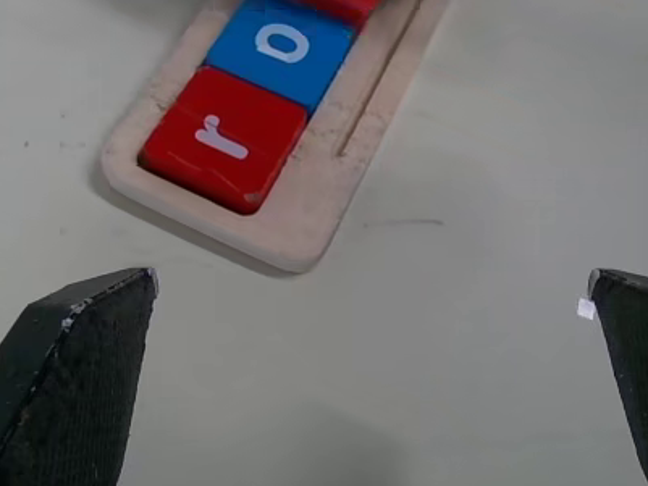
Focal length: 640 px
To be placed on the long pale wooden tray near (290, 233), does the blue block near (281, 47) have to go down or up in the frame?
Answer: Down.
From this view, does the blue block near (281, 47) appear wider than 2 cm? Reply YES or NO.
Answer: YES.
